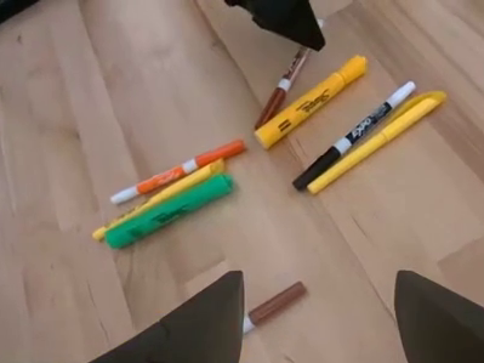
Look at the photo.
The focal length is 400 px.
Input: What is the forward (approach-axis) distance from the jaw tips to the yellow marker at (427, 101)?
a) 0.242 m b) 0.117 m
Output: a
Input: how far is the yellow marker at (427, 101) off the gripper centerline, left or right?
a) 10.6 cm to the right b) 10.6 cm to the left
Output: a
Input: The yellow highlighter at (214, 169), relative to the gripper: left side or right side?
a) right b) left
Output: b
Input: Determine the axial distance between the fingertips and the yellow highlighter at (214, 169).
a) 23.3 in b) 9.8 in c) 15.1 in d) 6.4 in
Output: b
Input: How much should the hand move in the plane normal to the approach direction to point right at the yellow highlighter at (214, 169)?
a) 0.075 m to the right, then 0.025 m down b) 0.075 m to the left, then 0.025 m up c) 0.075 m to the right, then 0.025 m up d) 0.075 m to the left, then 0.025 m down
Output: d
